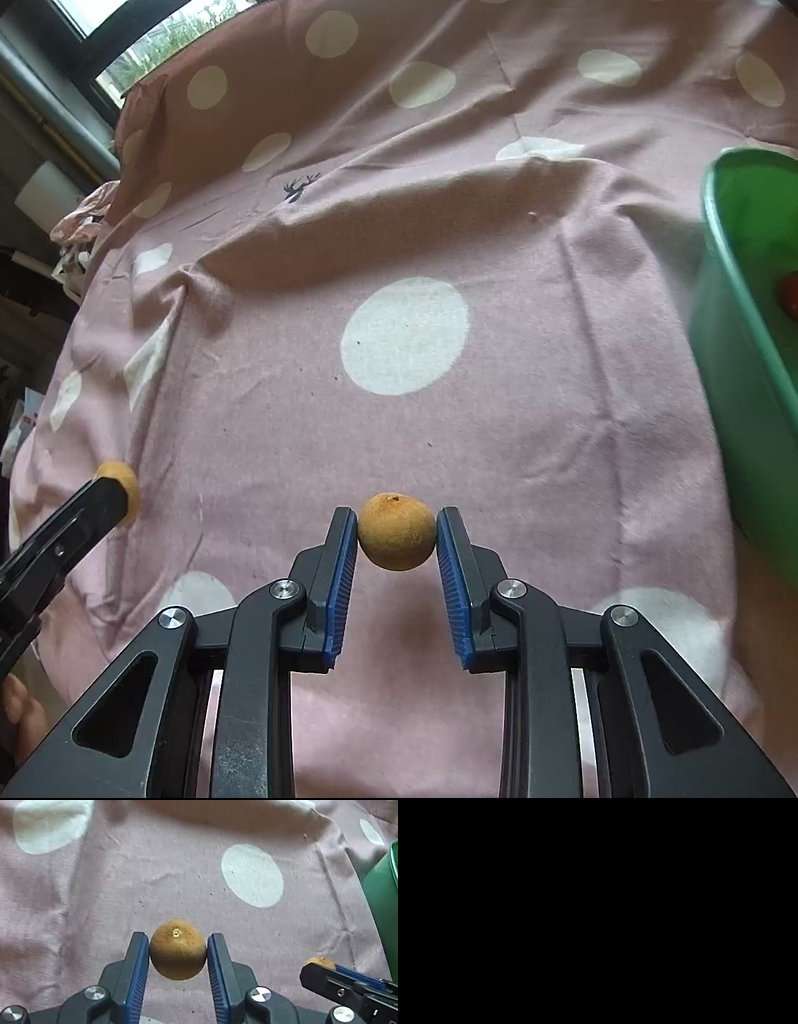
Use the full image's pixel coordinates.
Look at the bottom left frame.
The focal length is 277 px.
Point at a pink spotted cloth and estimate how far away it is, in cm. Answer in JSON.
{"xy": [89, 857], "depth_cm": 18.8}
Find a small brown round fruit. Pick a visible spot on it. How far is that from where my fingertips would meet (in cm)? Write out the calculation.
Where the fingertips would meet: at (180, 944), depth ≈ 13.1 cm
Small brown round fruit: at (177, 955), depth ≈ 11.0 cm
Ahead = object depth − fingertip depth = 11.0 − 13.1 = -2.1 cm
Right of the fingertips ≈ -0.1 cm
Down from the fingertips ≈ -0.1 cm
Distance = √(ahead² + right² + down²) = √((-2.1)² + (-0.1)² + (-0.1)²) = 2.1 cm
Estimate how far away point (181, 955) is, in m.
0.11
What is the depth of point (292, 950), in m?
0.21
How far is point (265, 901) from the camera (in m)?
0.24
